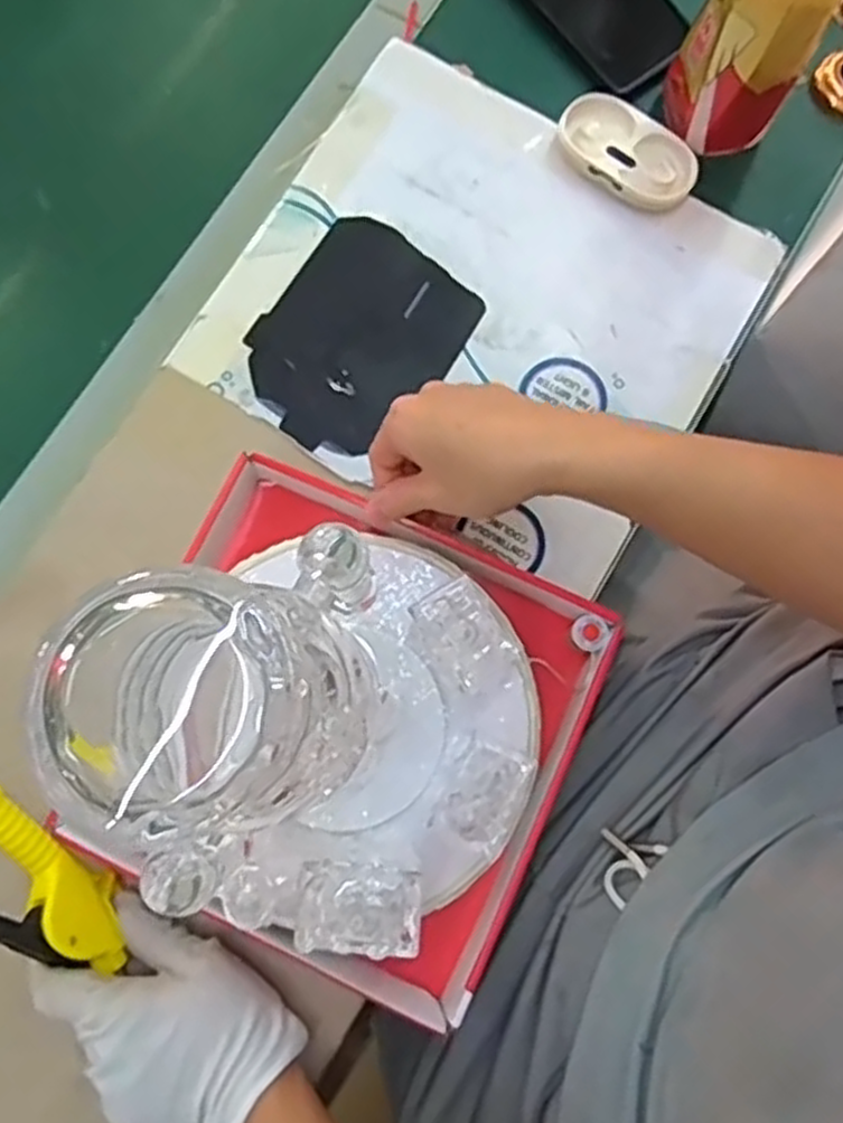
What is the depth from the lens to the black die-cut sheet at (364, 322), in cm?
54.5
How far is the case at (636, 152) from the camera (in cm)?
56.3
